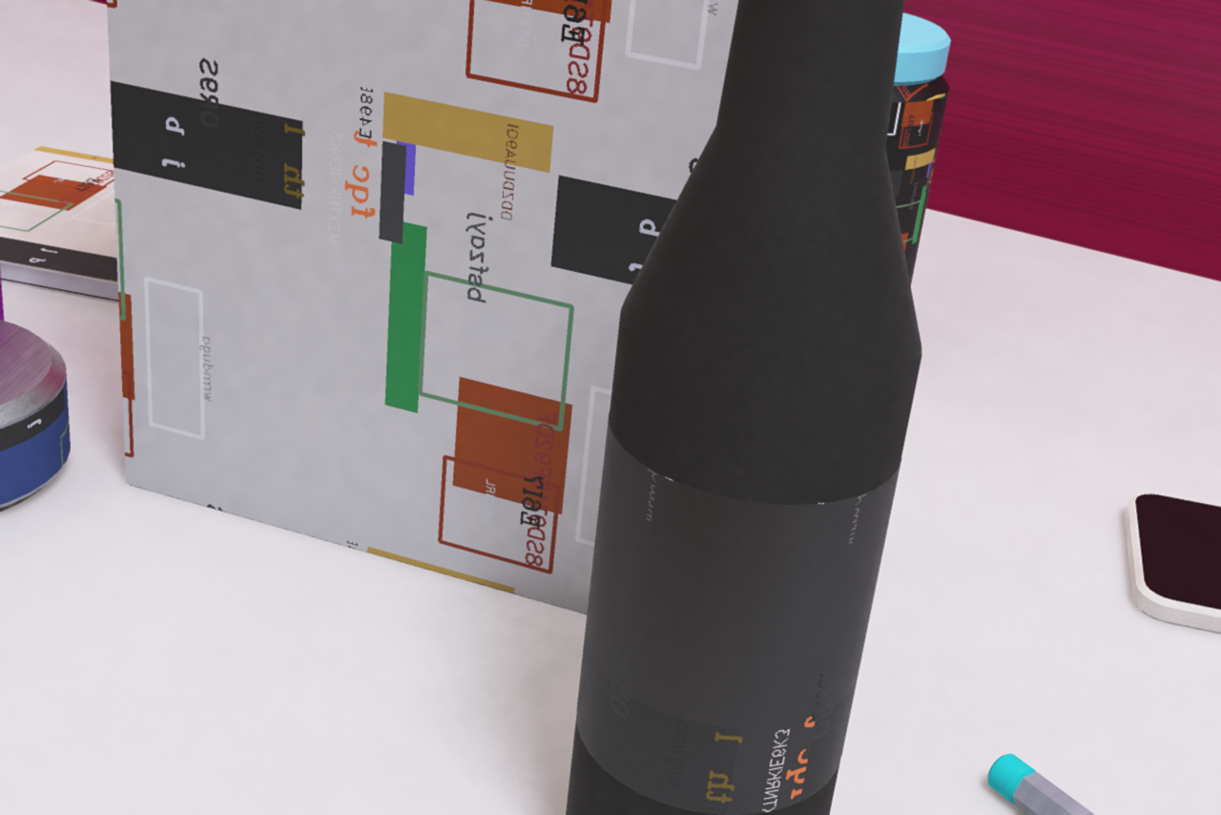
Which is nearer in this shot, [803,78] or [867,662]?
[803,78]

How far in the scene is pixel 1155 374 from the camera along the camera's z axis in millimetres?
671

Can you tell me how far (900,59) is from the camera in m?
0.610

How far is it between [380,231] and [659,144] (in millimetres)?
85

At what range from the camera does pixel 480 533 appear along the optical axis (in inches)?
18.73

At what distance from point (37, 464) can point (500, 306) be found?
0.159 metres

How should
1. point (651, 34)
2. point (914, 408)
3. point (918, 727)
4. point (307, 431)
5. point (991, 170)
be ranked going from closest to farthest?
point (651, 34) → point (918, 727) → point (307, 431) → point (914, 408) → point (991, 170)

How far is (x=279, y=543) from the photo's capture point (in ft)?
1.619

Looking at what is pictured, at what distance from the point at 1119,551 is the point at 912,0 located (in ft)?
1.706

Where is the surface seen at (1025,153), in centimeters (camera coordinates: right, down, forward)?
(24.6, -15.1, 97.4)

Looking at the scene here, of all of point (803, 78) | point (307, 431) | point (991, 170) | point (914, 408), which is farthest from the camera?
point (991, 170)

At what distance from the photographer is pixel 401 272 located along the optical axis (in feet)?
1.475

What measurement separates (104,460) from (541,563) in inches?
6.10

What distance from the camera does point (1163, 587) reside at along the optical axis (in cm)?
50.5

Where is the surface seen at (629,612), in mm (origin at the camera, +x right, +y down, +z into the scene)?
(4, 41, 333)

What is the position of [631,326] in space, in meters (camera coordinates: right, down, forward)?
(0.004, -0.015, 0.316)

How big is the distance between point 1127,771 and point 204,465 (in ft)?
0.917

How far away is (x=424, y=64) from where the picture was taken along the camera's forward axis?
422 mm

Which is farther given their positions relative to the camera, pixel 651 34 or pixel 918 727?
pixel 918 727

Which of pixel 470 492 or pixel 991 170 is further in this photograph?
pixel 991 170

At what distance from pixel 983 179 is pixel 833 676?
706 mm

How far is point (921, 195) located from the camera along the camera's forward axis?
64.5 cm

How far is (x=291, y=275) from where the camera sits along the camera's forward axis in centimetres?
46.2
